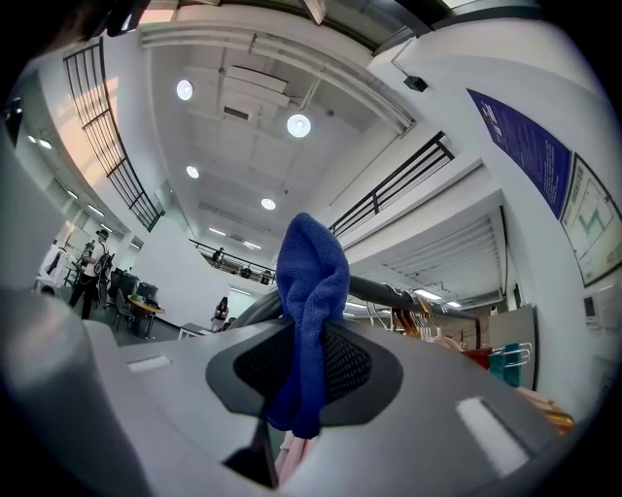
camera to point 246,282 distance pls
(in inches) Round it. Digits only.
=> 214
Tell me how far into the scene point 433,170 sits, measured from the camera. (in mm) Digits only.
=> 1367
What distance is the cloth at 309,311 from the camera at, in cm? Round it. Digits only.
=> 9
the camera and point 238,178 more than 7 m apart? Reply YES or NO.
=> NO
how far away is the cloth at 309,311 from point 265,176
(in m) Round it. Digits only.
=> 4.88
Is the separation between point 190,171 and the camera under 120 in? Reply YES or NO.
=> NO
